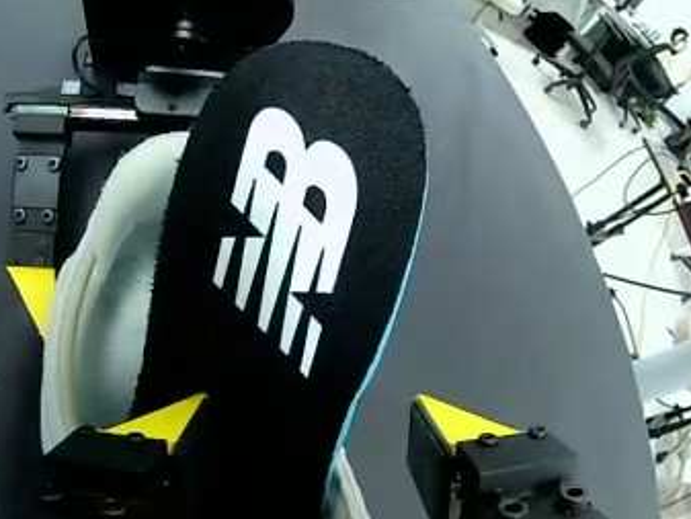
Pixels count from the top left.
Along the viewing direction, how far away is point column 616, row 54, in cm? 241.8 cm
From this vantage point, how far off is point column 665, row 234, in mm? 2750 mm
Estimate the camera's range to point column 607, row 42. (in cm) 231.4 cm
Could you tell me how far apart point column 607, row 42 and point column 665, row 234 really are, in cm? 153.8 cm
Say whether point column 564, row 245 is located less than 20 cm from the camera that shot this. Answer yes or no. No
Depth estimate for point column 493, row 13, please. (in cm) 224.6 cm
